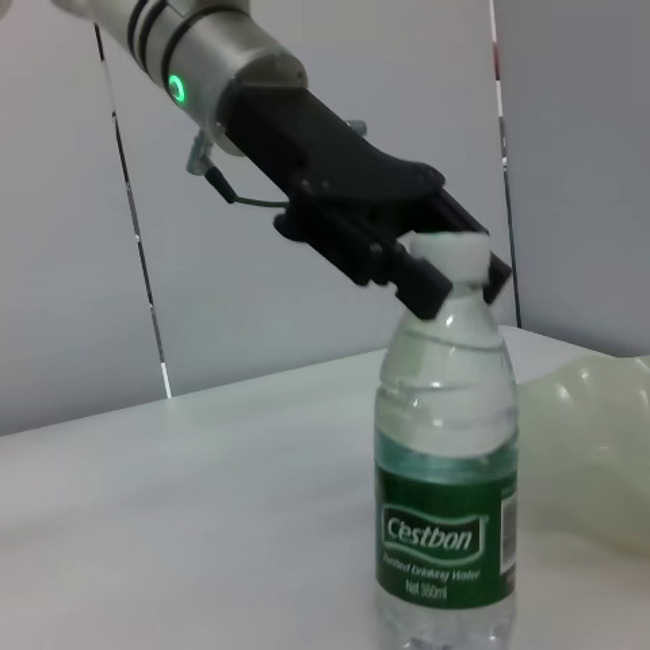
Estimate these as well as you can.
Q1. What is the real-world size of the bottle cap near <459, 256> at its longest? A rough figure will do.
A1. Around 3 centimetres

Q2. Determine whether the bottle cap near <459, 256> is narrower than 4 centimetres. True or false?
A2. True

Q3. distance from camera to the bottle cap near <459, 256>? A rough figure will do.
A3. Around 32 centimetres

